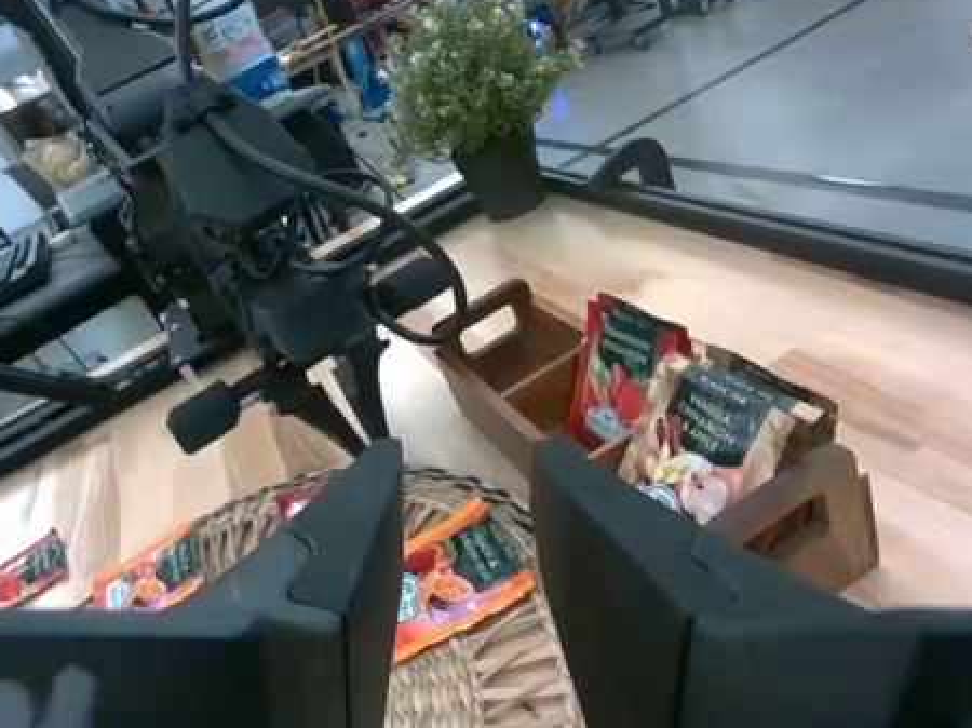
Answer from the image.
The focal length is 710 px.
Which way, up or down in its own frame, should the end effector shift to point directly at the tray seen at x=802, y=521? down
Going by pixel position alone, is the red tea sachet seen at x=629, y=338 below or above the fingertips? above
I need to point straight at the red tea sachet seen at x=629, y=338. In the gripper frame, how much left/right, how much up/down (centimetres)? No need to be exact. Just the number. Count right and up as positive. [10, -6]
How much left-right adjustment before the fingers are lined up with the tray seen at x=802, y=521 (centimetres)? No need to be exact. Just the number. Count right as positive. 13
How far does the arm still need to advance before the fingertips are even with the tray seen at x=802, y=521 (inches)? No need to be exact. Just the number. 5
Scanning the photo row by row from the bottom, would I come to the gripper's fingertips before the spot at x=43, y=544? no
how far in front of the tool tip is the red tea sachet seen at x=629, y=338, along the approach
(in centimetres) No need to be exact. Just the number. 23
